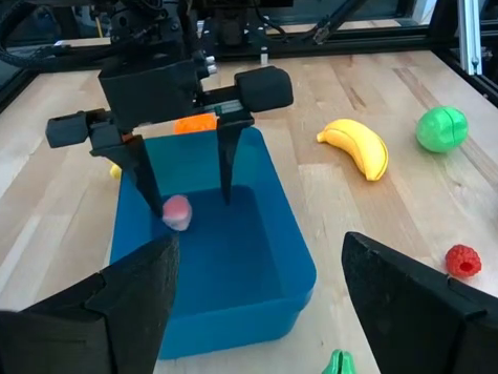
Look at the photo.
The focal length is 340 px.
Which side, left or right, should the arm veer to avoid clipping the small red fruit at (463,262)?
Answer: left
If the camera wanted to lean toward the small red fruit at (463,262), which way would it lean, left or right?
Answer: right
